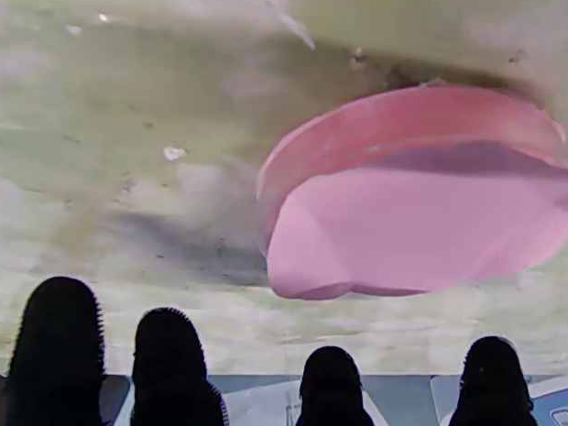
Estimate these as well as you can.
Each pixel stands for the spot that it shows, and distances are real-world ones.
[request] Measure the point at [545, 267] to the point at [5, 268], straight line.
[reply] 8.3 in.
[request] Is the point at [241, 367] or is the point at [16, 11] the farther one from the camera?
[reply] The point at [241, 367].
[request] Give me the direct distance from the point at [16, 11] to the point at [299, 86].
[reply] 2.1 in.
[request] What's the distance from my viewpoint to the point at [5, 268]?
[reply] 7.3 in.
